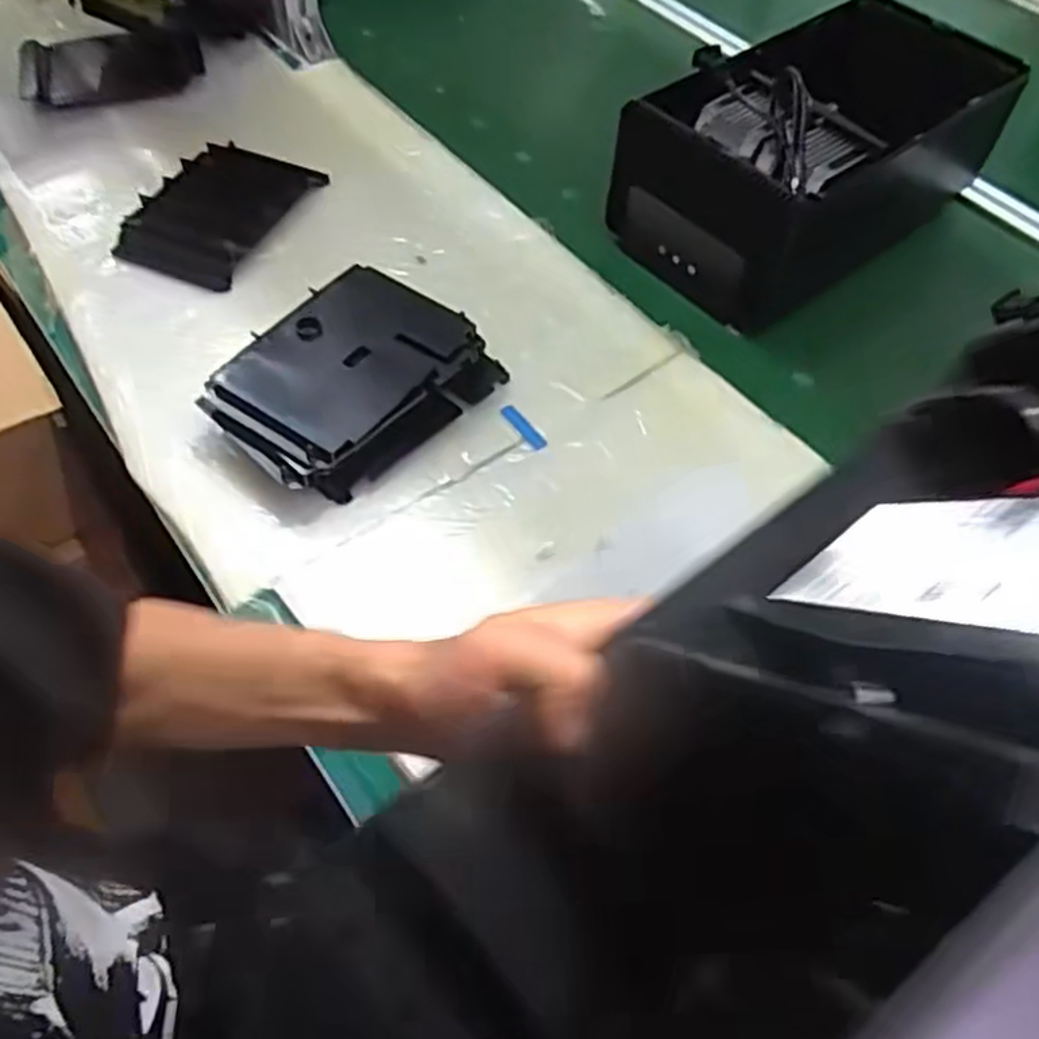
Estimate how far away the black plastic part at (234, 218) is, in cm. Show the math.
Edge pixels: (113, 254), (328, 177)
Physical size ≈ 22.1 cm
Size in pixels = √((328 - 113)² + (254 - 177)²) = 228 px
Focal length ≈ 850 px
Depth = focal length × physical size / size in pixels = 850 × 22.1 / 228 = 82.4 cm
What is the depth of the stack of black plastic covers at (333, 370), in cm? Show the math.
Edge pixels: (259, 466), (462, 313)
Physical size ≈ 19.9 cm
Size in pixels = √((462 - 259)² + (466 - 313)²) = 254 px
Depth = focal length × physical size / size in pixels = 850 × 19.9 / 254 = 66.6 cm
